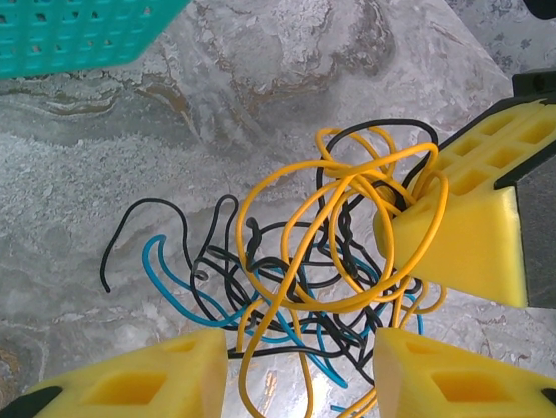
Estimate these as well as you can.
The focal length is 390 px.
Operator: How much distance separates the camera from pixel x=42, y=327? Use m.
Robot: Maybe 0.164 metres.
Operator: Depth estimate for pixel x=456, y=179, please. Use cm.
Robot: The depth is 11.0 centimetres.
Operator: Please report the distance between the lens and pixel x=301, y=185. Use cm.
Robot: The camera is 25.3 centimetres from pixel x=301, y=185.
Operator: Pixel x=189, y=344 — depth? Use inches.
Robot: Around 3.2 inches.
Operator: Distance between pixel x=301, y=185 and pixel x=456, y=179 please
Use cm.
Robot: About 14.7 centimetres.
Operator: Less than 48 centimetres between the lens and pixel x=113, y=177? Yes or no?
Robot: yes
